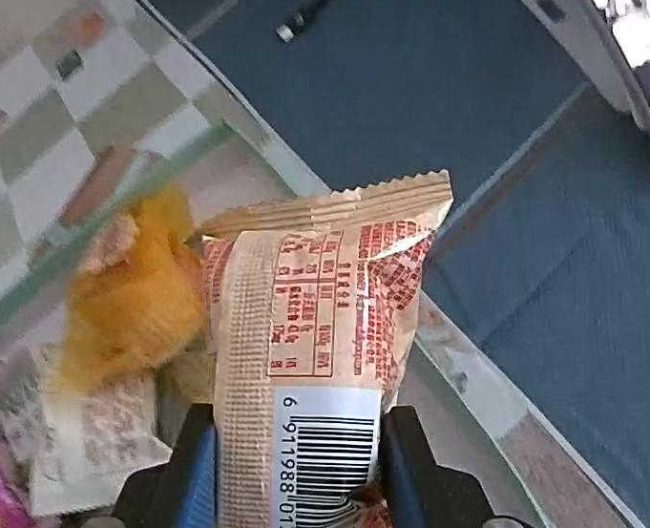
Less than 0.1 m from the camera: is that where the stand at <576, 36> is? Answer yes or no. no
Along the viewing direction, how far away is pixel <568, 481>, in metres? 0.197 m
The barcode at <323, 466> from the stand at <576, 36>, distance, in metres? 0.266 m
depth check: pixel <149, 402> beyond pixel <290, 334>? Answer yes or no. yes
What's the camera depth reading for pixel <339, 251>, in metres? 0.122 m
